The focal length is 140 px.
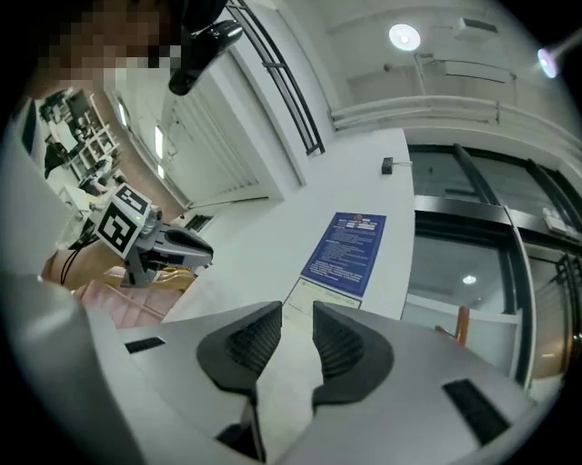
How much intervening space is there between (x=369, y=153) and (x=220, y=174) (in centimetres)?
237.0

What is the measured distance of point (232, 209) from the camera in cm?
200.6

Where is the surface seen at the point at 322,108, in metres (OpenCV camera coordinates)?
(0.583, -2.509, 2.185)

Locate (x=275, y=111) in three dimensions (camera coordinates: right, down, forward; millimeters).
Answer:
(-162, -1080, 981)

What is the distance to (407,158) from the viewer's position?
96.6cm

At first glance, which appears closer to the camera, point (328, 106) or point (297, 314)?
point (297, 314)

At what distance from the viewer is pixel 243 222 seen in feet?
4.67

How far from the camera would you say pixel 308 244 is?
2.524 ft

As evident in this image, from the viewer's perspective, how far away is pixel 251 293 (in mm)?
691

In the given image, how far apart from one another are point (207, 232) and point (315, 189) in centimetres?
158.9

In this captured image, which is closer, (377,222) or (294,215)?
(377,222)

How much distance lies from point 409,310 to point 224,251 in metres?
1.46

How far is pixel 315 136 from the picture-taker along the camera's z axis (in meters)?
1.94

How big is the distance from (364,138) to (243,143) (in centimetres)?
200.3

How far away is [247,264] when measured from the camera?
2.914 ft

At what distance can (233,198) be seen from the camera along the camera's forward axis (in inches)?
87.12

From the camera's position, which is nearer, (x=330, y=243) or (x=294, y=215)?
(x=330, y=243)

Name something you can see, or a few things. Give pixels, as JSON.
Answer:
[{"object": "cloth", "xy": [136, 303]}]
